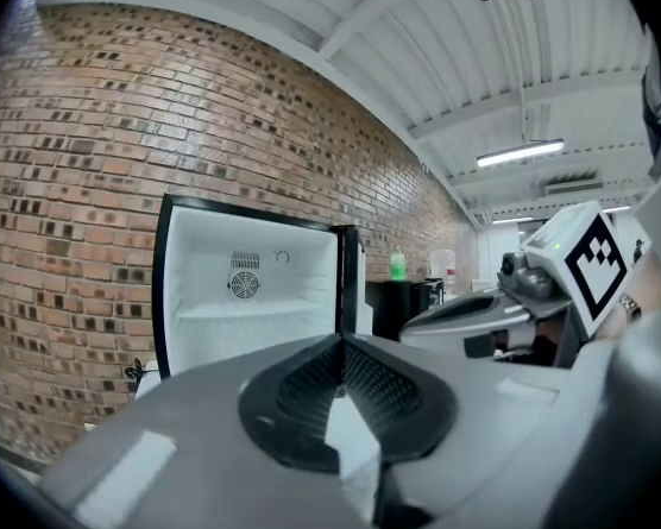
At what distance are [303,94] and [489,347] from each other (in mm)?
1322

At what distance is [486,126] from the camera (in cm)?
141.6

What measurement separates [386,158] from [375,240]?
0.764 meters

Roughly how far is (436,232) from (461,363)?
242.3 centimetres

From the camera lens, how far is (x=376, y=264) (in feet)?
4.027

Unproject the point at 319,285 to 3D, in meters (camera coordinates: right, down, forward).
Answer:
(-0.032, 0.061, 0.510)

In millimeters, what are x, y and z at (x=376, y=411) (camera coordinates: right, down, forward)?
(23, 78, 80)

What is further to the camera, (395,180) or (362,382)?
(395,180)

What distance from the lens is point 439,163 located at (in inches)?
94.76

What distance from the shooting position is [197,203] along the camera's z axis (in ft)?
0.902

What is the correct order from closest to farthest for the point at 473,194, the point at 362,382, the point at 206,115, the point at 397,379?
the point at 397,379 → the point at 362,382 → the point at 206,115 → the point at 473,194

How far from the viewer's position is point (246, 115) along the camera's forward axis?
2.068 feet

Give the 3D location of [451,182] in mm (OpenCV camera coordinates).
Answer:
(2346, -1560, 2850)

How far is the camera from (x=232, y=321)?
0.498m

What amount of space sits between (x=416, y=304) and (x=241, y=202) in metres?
0.894

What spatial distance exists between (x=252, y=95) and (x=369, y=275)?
123.6 centimetres

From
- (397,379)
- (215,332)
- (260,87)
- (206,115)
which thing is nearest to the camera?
(397,379)

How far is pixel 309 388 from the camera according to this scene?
81 mm

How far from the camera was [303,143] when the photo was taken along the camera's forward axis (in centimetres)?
83.1

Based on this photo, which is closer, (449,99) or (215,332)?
(215,332)

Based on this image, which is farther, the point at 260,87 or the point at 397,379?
the point at 260,87

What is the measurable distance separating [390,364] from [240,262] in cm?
53.4

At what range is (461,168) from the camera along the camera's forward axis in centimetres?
248.1
